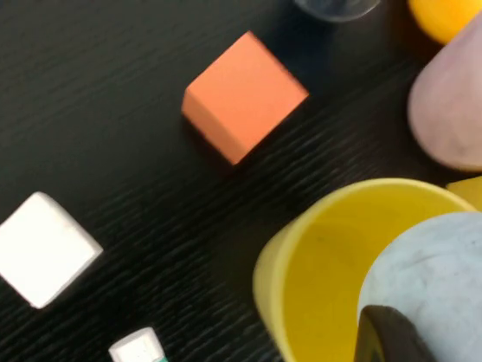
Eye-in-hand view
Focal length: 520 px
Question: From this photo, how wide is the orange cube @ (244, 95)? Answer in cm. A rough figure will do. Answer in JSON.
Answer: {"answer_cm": 5}

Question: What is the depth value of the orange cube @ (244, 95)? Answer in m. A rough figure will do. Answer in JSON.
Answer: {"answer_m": 0.25}

